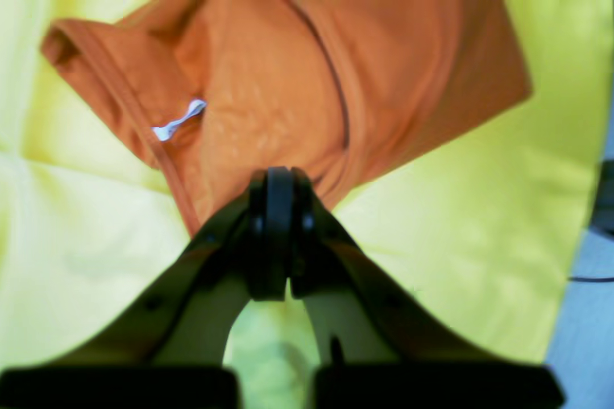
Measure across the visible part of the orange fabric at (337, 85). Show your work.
True size ≈ 26.4 cm
Edge pixels: (111, 128), (520, 52)
Size in the image = sqrt((520 - 111)^2 + (128 - 52)^2) = 416 px
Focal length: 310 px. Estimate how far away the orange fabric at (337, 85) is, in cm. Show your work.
Depth = focal length * true size / size in the image = 310 * 26.4 / 416 = 19.7 cm
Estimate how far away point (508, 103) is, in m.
0.199
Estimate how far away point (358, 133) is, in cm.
19.3
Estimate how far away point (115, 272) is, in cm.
20.2
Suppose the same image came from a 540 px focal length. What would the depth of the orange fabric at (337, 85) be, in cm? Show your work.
Depth = focal length * true size / size in the image = 540 * 26.4 / 416 = 34.3 cm
